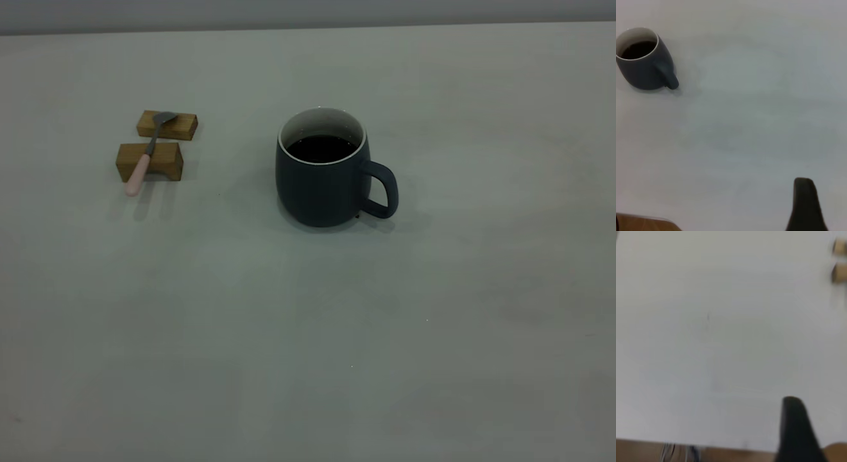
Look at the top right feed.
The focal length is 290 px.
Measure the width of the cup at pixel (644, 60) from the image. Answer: Approx. 9.4 centimeters
